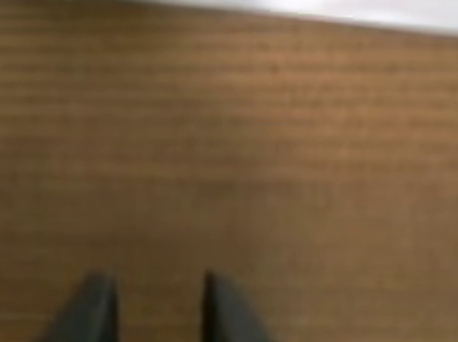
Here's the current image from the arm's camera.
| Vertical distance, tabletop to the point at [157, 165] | 0.000 m |
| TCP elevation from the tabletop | 0.099 m |
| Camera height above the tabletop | 0.202 m |
